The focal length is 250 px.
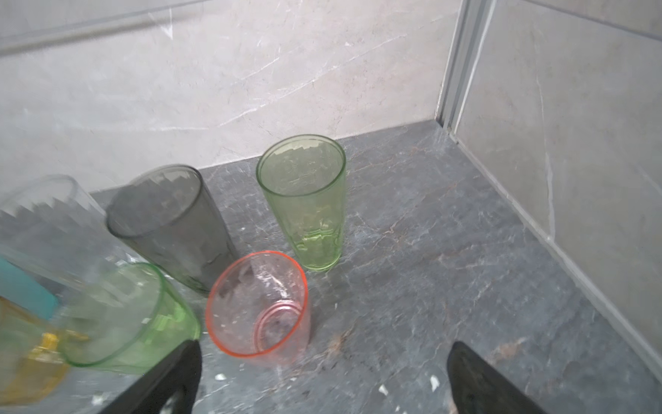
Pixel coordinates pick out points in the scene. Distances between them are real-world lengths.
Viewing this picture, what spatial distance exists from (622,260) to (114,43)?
0.685 metres

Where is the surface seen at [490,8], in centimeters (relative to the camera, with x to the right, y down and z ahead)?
(23.8, -27.7, 38.6)

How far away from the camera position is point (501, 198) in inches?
14.20

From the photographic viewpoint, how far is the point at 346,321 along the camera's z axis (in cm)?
27.5

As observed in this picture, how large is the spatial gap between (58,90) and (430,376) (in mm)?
603

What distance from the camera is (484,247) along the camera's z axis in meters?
0.316

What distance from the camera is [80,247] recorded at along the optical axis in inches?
9.95

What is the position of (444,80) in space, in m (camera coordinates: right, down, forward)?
(0.210, -0.219, 0.474)

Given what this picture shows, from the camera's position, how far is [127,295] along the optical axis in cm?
25.2

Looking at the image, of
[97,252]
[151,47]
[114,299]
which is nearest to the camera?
[114,299]

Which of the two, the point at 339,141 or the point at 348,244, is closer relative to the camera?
the point at 348,244

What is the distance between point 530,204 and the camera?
38.9 centimetres

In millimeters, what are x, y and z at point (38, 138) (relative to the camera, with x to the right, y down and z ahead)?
(-484, -107, 401)

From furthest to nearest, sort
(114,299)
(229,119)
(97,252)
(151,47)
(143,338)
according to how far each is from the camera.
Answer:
(229,119), (151,47), (97,252), (114,299), (143,338)

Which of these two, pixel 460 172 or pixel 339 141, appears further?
pixel 339 141

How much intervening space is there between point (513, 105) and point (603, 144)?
0.417 feet

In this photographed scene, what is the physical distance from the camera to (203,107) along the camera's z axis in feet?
1.387

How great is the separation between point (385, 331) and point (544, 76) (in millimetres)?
362

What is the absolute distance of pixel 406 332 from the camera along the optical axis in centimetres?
26.4

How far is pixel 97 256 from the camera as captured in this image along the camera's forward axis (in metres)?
0.269

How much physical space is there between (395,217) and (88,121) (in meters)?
0.510

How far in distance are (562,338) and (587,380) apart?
3.2 centimetres

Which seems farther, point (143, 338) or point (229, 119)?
point (229, 119)
